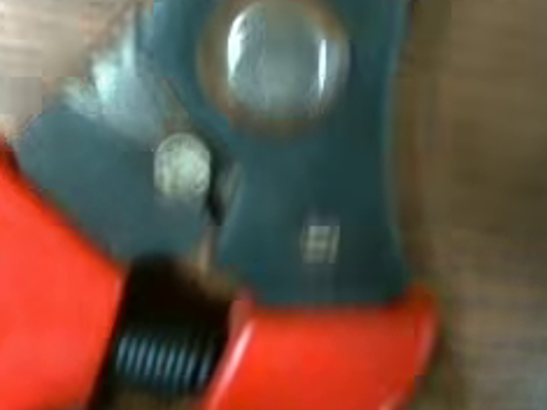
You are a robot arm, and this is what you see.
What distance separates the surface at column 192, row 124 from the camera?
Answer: The surface at column 192, row 124 sits about 7.5 centimetres away.
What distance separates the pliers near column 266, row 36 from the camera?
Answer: The pliers near column 266, row 36 sits about 7.3 centimetres away.
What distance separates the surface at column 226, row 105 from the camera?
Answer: The surface at column 226, row 105 sits about 7.5 centimetres away.
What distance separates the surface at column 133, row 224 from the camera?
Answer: The surface at column 133, row 224 sits about 7.8 centimetres away.
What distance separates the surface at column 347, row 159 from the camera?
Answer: The surface at column 347, row 159 sits about 7.7 centimetres away.
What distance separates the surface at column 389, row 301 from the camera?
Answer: The surface at column 389, row 301 sits about 8.2 centimetres away.
